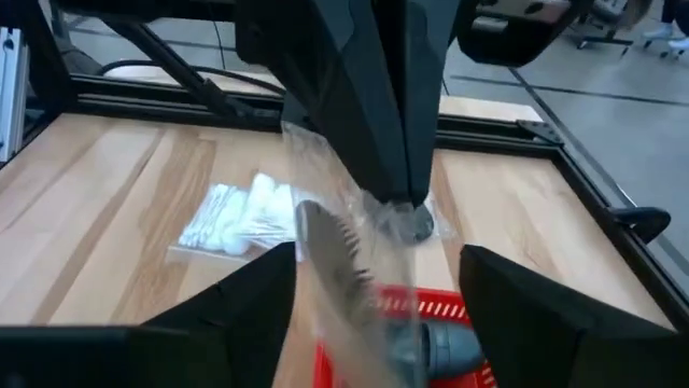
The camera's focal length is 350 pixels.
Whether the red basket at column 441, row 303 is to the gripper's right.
yes
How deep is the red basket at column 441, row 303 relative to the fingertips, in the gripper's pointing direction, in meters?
approximately 0.140 meters
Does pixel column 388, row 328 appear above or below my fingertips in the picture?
below
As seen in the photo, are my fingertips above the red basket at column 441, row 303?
yes
